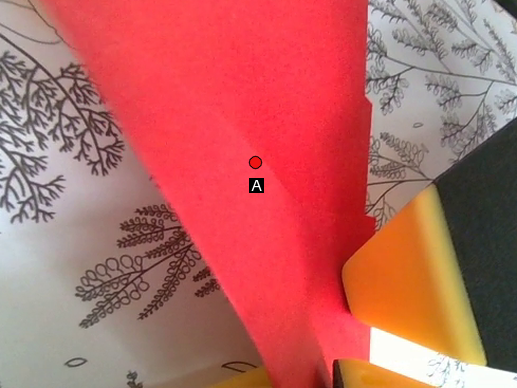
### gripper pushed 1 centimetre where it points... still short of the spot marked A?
Yep

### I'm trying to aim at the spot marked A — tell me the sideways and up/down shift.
Left by 1 centimetre and up by 4 centimetres

